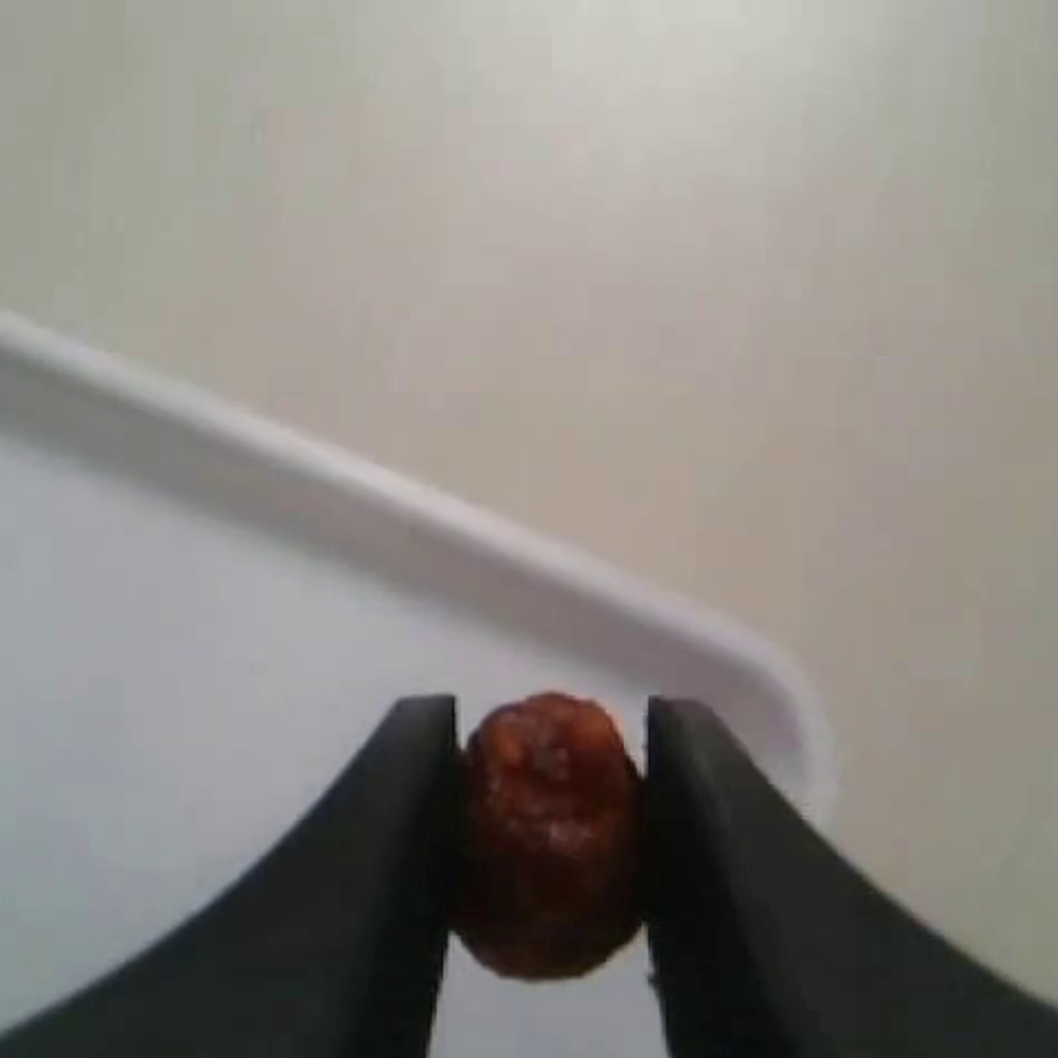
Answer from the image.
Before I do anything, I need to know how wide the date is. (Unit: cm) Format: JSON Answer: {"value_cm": 1.8}
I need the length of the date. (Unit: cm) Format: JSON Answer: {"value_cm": 2.7}
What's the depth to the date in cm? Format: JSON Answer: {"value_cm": 10.3}
